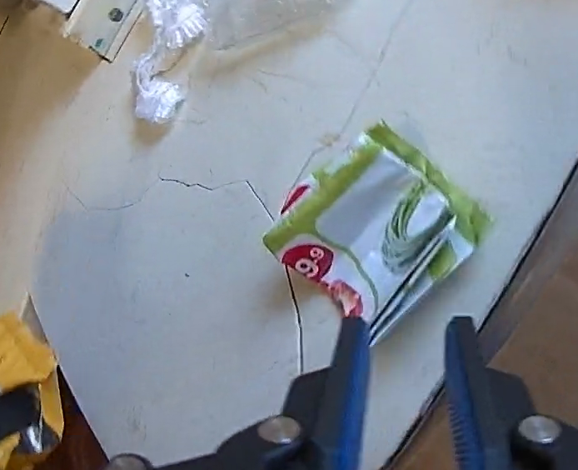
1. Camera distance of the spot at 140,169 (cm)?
29.7 cm.
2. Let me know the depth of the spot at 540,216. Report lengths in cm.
15.0 cm.
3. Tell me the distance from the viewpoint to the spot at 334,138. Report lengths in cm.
20.9 cm.
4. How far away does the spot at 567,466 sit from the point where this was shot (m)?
0.064 m.
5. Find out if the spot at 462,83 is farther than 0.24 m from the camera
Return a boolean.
False
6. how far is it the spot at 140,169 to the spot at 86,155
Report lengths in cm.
8.2 cm.
